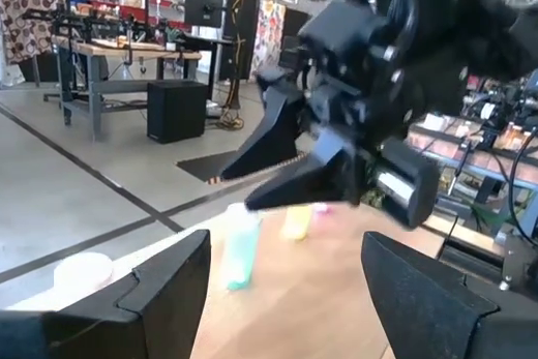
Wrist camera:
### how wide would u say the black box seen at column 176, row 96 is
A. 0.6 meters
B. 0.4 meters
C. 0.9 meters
A. 0.6 meters

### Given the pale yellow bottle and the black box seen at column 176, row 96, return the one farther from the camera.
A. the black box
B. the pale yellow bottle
A. the black box

